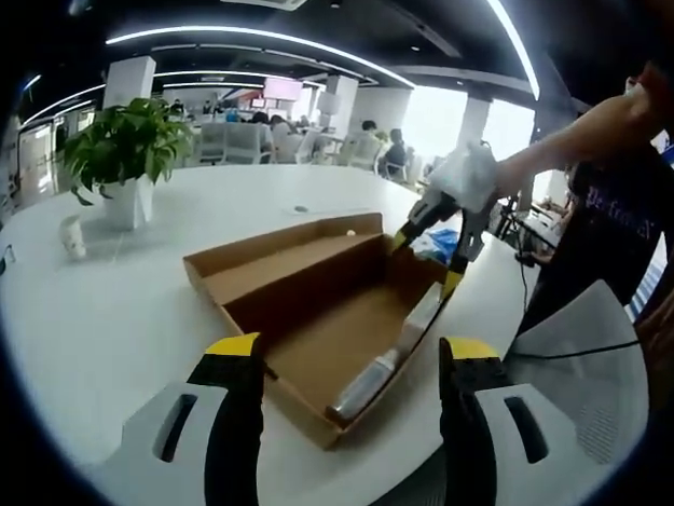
depth reading for the surface at x=302, y=206	65.2 centimetres
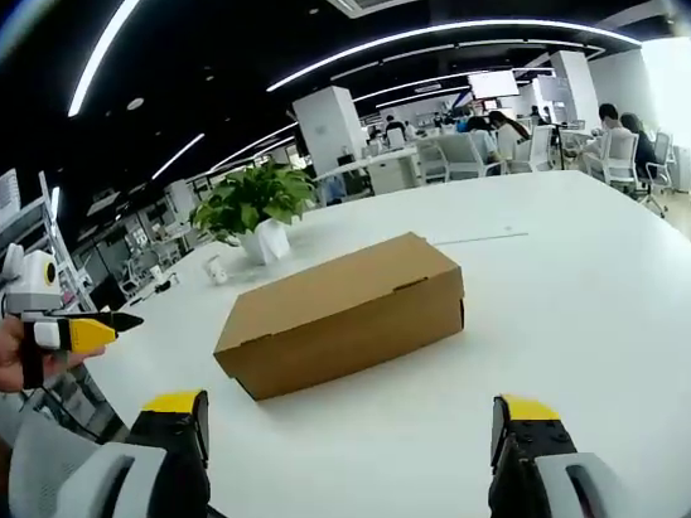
depth reading for the surface at x=433, y=103	557.7 centimetres
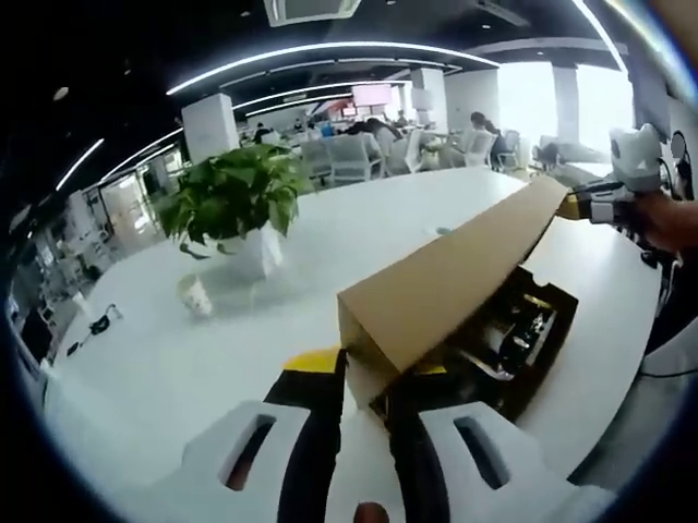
depth reading for the surface at x=519, y=292	28.7 centimetres
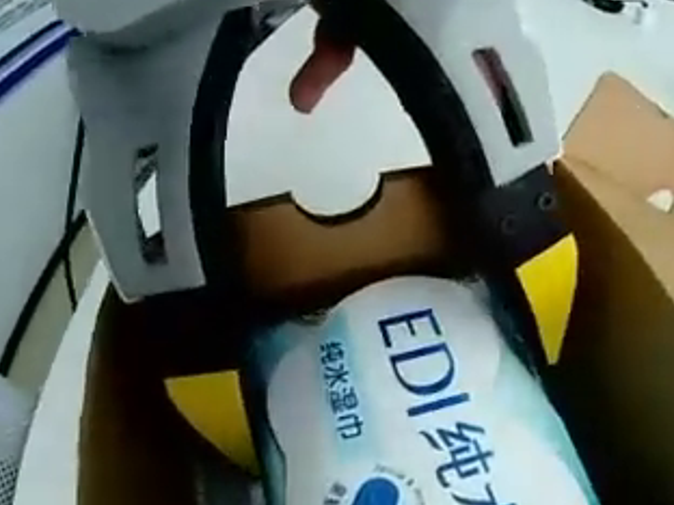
depth reading for the surface at x=530, y=428	10.5 centimetres
